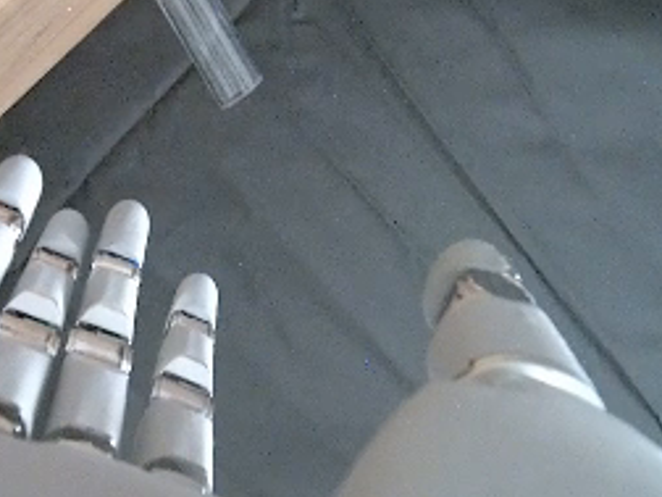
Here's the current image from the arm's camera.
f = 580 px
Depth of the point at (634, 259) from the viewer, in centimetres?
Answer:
approx. 73.9 centimeters
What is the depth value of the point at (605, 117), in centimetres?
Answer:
approx. 71.6 centimeters
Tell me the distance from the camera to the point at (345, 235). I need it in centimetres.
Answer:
approx. 62.2 centimeters
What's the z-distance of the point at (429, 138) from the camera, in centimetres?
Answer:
approx. 64.9 centimeters
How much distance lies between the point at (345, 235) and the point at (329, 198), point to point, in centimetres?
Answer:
approx. 3.8 centimeters
